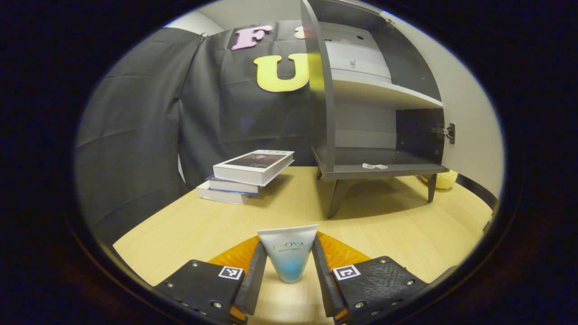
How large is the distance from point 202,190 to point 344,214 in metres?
0.435

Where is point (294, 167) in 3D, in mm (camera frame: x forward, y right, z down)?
(741, 34, 13)

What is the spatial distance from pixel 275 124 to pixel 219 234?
0.623 meters

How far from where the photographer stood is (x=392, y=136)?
1.566ft

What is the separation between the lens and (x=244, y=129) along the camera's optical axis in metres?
0.732

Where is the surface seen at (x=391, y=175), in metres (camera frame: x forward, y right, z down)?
(0.253, 0.224, 0.026)

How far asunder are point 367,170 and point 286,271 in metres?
0.248

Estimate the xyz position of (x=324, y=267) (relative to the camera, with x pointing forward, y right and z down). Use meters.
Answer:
(0.071, 0.025, 0.078)

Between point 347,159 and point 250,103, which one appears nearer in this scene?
point 347,159

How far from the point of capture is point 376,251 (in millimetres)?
193

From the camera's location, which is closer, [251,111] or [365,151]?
[365,151]

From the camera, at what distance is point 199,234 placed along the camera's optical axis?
0.250 meters

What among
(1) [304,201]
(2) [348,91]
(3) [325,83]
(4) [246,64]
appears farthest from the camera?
(4) [246,64]

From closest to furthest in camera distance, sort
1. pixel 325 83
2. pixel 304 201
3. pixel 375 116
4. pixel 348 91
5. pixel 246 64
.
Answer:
pixel 325 83, pixel 348 91, pixel 304 201, pixel 375 116, pixel 246 64

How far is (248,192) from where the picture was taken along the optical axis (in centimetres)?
38.7

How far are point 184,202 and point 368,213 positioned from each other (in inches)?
22.59

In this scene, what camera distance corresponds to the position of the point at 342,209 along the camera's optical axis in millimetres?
358

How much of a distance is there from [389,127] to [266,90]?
639 mm

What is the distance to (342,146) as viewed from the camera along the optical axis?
50.5 cm

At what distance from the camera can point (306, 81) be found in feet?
2.106

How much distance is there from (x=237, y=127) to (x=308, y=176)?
0.476 meters

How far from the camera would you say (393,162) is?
303 millimetres

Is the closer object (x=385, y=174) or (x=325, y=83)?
(x=325, y=83)
